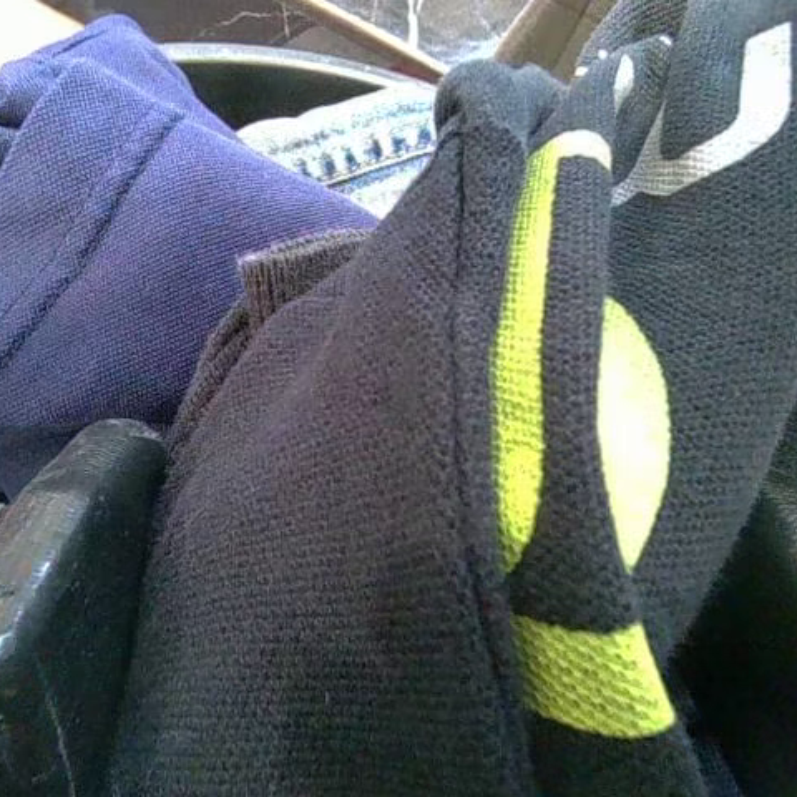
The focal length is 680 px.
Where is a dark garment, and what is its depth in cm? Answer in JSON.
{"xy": [477, 432], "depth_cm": 5.7}
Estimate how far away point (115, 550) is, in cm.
7.4
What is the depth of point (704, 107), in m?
0.07
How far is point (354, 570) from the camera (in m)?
0.06
